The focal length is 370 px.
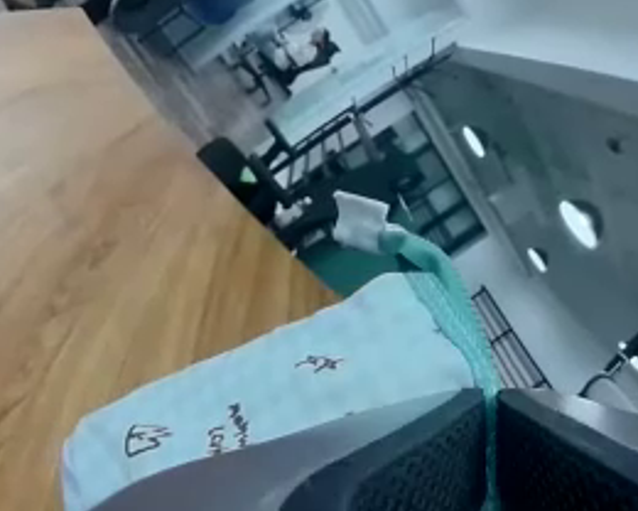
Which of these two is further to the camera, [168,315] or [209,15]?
[209,15]

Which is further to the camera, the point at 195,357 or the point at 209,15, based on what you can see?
the point at 209,15

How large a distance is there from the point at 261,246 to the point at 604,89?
68.10 inches

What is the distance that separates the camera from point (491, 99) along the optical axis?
5.69m

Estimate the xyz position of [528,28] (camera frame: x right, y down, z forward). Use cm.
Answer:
(158.2, -190.9, 237.7)

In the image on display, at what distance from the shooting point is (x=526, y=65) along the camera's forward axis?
1.99 meters

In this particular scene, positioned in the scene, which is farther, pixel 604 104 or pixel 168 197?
pixel 604 104

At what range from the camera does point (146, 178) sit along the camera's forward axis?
66.2cm

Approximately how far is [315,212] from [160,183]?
1072 mm

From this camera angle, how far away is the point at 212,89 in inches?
140.71

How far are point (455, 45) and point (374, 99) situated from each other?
153.5 centimetres

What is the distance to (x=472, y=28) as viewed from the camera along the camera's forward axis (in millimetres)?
3030

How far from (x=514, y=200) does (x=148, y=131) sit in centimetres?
645.5

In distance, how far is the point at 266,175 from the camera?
1.56 metres

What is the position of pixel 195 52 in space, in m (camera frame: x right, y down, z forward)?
(-1.170, -1.669, 3.142)

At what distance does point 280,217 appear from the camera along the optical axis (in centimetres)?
180.9

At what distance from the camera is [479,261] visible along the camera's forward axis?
8416mm
